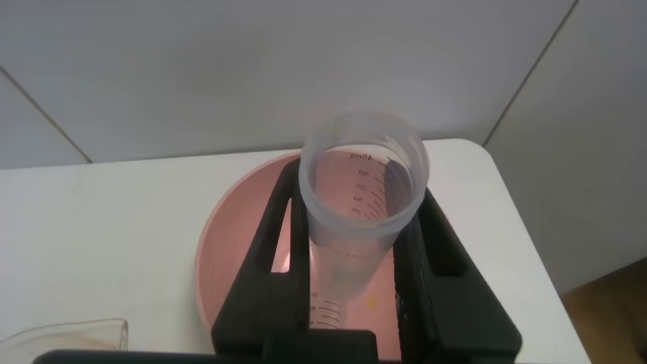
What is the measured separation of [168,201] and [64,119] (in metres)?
0.104

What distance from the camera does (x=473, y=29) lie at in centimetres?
23.7

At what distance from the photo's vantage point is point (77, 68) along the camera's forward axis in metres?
0.229

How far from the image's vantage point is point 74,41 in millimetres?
214

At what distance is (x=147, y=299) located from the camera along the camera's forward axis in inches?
9.48

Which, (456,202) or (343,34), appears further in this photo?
(456,202)

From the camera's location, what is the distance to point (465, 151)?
1.060 feet

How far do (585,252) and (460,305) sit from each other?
65.2 centimetres

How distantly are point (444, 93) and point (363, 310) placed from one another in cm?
19.3

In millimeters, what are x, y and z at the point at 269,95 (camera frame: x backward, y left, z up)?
(-267, 42, 73)

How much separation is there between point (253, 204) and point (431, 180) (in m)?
0.169

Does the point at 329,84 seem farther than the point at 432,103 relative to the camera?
No

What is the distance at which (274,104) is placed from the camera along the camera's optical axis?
0.905ft

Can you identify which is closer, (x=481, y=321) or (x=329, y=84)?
(x=481, y=321)

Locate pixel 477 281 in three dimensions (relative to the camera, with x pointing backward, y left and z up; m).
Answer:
(-0.076, -0.036, -0.022)

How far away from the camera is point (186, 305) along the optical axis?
23.8 cm

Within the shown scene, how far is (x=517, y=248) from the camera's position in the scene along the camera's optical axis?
267mm
